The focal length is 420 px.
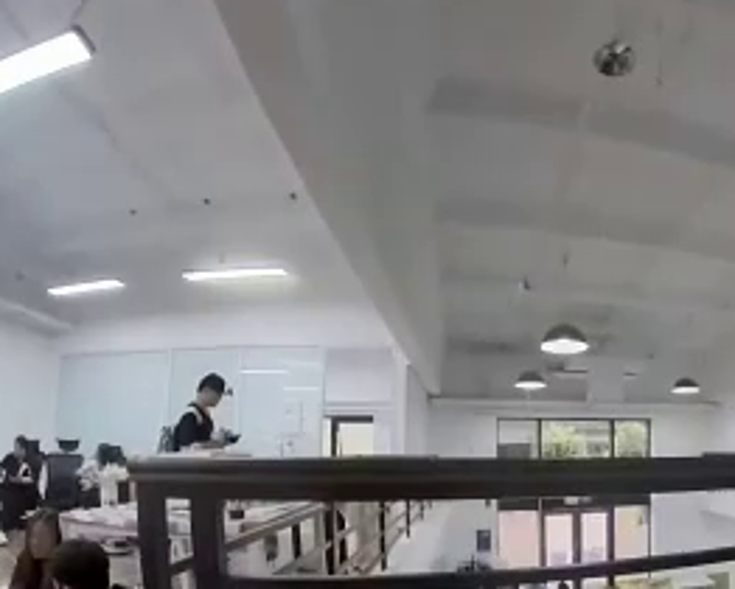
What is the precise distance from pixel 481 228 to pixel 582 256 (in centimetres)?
125.7

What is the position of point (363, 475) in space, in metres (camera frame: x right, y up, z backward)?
(-0.024, -0.320, -0.761)

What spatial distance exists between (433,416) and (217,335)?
2931 millimetres

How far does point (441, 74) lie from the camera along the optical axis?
121.60 inches

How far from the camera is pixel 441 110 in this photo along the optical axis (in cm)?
340.3

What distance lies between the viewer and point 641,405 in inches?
196.36

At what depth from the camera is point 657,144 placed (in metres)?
3.051

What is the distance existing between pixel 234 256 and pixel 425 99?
3.262m

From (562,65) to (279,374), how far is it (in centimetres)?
437.8

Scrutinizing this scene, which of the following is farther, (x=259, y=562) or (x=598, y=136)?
(x=598, y=136)

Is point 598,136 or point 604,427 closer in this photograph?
point 598,136

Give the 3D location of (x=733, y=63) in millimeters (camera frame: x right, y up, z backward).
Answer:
(2084, 1771, -2130)

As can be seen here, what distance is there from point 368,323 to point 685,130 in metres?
3.934

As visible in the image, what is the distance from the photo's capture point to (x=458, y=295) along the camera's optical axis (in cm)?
565.3

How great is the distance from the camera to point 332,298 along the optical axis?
18.232 ft

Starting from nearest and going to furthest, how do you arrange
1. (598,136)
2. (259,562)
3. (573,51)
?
(259,562), (573,51), (598,136)

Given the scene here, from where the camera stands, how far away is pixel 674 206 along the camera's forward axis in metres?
3.609

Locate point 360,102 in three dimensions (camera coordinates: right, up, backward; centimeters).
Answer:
(-7.2, 85.3, -205.4)

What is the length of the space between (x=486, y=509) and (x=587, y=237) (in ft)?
12.900

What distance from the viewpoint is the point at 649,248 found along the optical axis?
4184 millimetres

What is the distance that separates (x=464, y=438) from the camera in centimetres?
542.3

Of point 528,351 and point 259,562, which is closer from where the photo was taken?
point 259,562

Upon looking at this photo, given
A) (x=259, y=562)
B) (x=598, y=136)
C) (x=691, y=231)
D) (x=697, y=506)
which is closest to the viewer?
(x=259, y=562)
